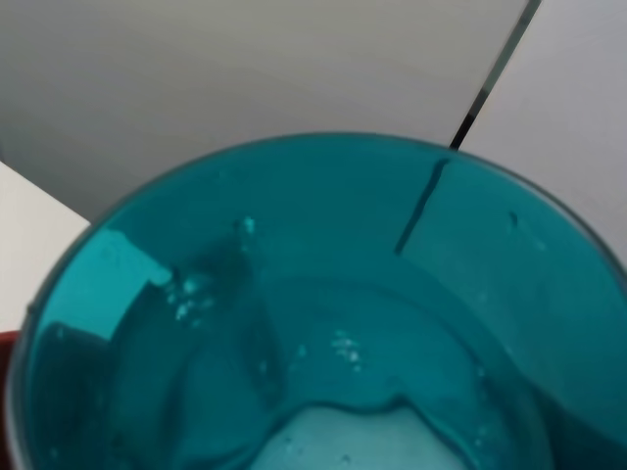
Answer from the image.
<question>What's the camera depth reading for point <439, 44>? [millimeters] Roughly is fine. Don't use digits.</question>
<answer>Three hundred eleven millimetres</answer>
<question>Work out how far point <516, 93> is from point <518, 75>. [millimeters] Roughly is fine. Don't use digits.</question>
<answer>Nine millimetres</answer>
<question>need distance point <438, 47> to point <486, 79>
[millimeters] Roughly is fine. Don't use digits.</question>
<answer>Thirty millimetres</answer>
